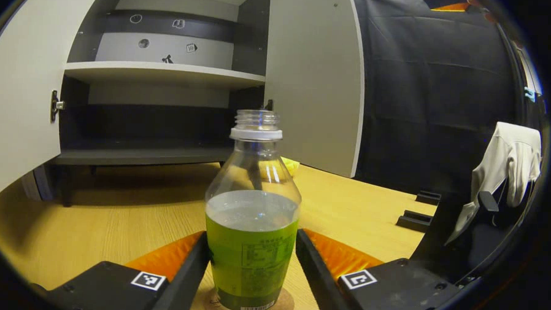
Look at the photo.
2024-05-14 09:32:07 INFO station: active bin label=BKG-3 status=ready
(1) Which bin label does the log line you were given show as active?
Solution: The active bin label is BKG-3.
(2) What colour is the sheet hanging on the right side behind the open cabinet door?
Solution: Black
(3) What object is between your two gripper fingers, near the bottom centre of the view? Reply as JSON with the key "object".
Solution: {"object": "plastic bottle"}
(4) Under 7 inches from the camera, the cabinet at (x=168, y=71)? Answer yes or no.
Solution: No
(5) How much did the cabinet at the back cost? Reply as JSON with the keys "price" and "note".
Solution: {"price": null, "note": "I can't tell the price from a photo"}
